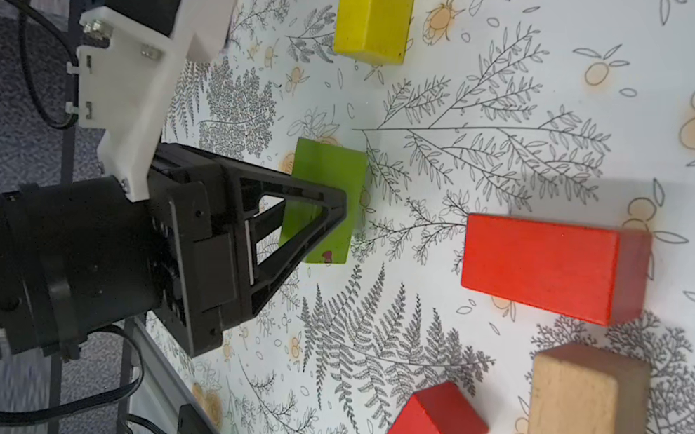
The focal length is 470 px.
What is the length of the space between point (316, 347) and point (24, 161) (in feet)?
1.397

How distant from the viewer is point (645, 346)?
16.7cm

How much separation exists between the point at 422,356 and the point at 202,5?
18.5 cm

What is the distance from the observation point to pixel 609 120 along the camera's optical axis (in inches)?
7.07

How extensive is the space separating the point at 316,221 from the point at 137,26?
4.32 inches

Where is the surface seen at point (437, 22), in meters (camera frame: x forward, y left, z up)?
(0.246, -0.047, 0.094)

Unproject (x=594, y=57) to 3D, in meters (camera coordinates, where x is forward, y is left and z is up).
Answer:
(0.184, -0.096, 0.058)

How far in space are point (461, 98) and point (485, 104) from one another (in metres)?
0.014

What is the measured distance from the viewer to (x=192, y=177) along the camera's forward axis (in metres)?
0.178

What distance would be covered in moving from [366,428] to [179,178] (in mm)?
183

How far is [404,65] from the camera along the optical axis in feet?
0.865

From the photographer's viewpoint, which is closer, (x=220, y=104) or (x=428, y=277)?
(x=428, y=277)

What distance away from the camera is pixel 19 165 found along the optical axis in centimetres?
53.0

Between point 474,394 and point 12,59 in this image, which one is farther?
point 12,59

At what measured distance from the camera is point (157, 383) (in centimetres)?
57.4

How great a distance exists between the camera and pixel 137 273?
18.1 cm

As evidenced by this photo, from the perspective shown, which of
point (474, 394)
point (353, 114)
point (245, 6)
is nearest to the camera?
point (474, 394)

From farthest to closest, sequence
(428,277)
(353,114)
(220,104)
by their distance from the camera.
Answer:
(220,104)
(353,114)
(428,277)

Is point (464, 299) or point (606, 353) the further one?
point (464, 299)

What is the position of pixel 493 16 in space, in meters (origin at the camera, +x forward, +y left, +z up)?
(0.220, -0.068, 0.087)

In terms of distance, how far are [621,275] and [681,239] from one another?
0.093 ft

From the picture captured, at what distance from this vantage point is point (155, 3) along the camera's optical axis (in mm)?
173

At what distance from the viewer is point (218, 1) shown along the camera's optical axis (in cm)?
18.6
